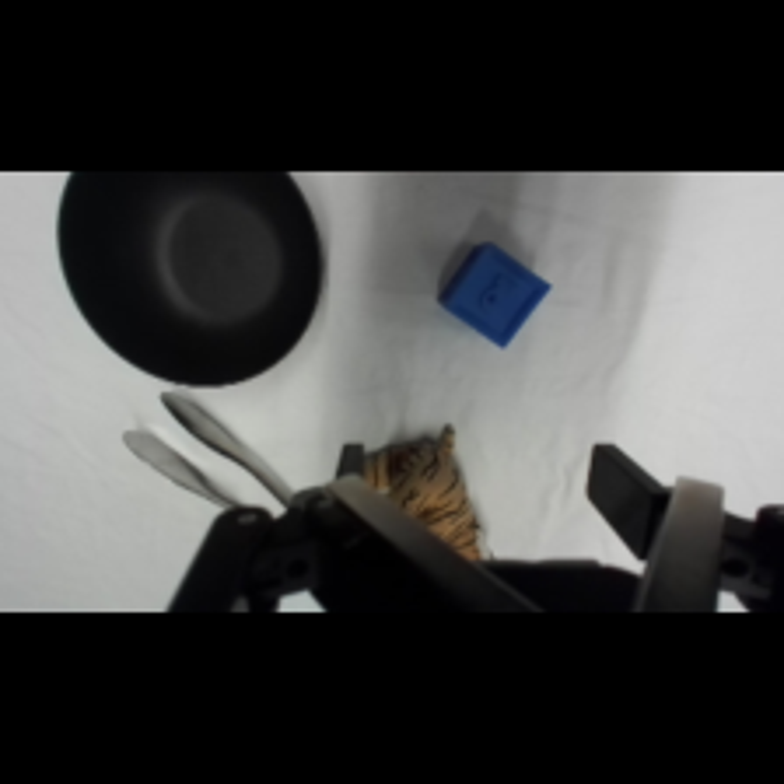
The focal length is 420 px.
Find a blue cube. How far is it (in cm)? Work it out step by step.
Location: (491, 292)
Edges: (462, 271), (527, 318)
Apparent size = √((527 − 462)² + (318 − 271)²) = 80 px
Real size ≈ 6.0 cm
Depth = focal length × real size ÷ apparent size = 420 × 6.0 ÷ 80 = 31.5 cm
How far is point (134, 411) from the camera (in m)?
0.377
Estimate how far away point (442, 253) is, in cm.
34.1
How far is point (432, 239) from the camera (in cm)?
33.8
